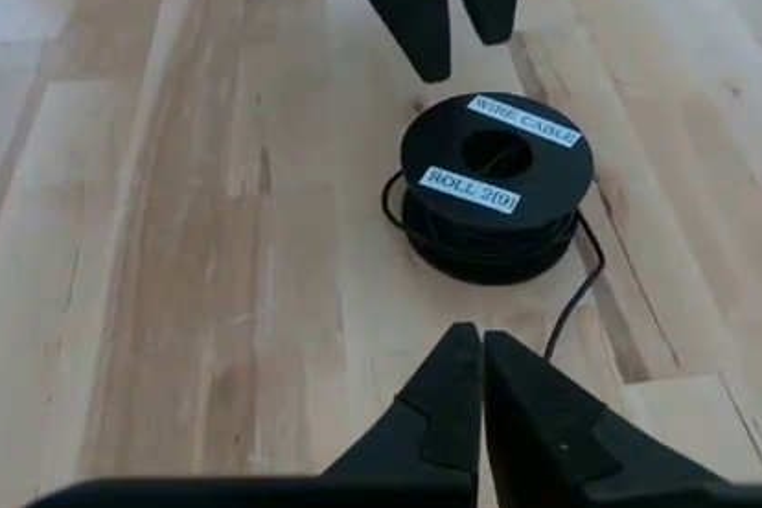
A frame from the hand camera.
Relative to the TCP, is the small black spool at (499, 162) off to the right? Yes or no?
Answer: Yes
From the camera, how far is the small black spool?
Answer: Around 21.3 centimetres
